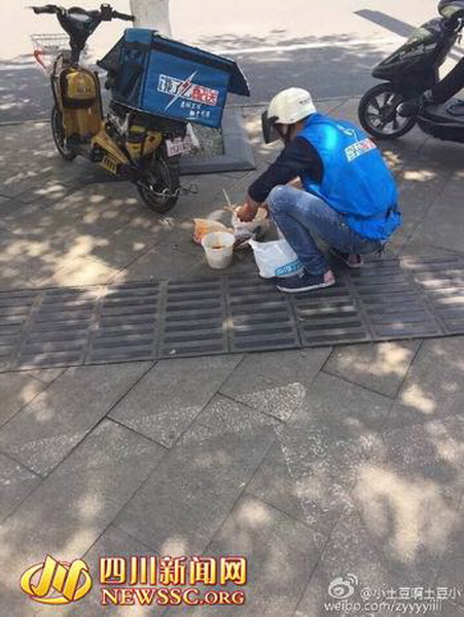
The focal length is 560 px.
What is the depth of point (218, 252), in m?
4.17
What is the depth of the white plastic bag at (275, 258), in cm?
392.0
